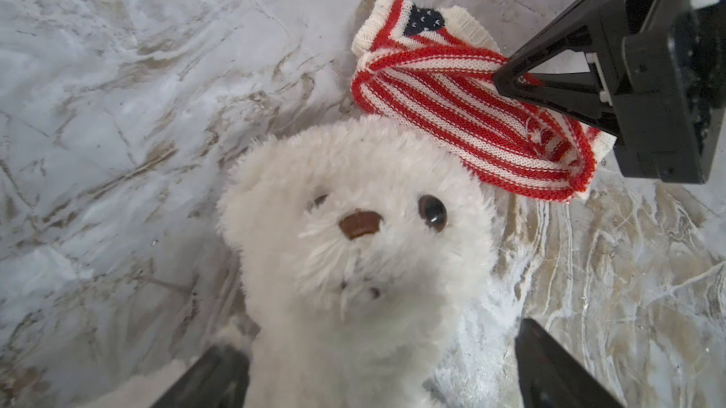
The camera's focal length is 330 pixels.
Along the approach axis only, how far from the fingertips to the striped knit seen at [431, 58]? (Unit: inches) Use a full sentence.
For the fingertips to be even with the striped knit seen at [431, 58], the arm must advance 6.0 in.

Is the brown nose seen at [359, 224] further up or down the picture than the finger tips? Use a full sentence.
In the picture, the brown nose seen at [359, 224] appears further up.

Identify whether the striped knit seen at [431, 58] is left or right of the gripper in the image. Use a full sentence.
Aligning the TCP with the striped knit seen at [431, 58] requires a shift to the right.

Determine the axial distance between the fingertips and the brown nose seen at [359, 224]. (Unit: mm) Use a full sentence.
The approach-axis offset between the TCP and the brown nose seen at [359, 224] is 46 mm.

